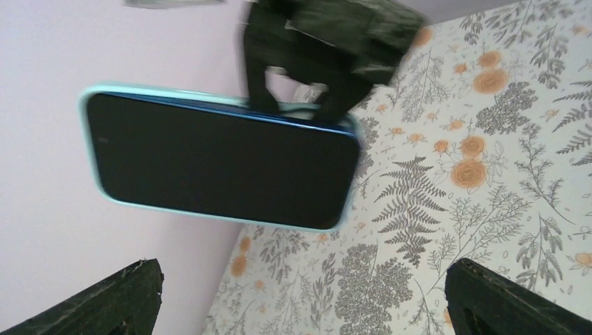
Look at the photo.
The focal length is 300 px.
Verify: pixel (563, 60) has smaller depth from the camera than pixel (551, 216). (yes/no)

no

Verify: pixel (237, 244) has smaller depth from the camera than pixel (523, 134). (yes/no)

no

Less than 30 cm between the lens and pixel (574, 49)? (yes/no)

no

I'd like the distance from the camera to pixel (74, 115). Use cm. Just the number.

39.0

